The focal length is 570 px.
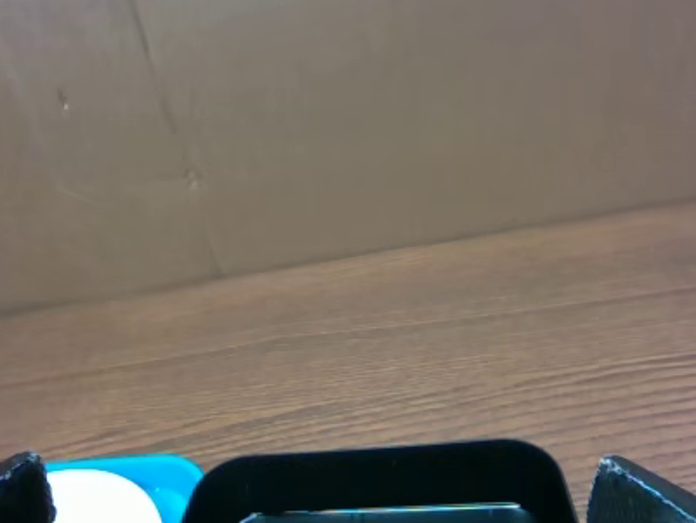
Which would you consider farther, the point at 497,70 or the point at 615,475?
the point at 497,70

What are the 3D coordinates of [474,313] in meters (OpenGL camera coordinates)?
(0.108, -0.045, -0.490)

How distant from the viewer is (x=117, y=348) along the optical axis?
21.40 inches

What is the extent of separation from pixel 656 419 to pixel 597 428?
0.034m

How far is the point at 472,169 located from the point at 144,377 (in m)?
0.389

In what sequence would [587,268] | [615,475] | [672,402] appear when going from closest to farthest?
1. [615,475]
2. [672,402]
3. [587,268]

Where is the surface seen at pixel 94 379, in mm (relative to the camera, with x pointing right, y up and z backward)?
(-232, -108, -499)

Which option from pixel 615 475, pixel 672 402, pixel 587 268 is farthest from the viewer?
pixel 587 268

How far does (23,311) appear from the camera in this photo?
2.205 ft

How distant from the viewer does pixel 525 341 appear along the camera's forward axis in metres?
0.439

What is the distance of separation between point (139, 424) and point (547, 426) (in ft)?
0.965

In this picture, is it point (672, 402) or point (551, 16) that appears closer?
point (672, 402)

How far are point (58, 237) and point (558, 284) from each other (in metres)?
0.535

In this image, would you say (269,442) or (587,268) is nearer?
(269,442)

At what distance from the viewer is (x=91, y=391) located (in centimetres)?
48.1

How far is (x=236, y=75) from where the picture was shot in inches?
21.99

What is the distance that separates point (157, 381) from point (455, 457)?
28.4cm

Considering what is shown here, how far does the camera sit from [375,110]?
578 millimetres

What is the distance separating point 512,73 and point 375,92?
0.135 m

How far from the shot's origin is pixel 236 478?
0.308 meters

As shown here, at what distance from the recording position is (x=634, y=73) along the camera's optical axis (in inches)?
22.48

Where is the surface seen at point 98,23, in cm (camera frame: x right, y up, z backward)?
(-24.2, 22.9, -53.4)

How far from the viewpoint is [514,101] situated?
57.8 cm
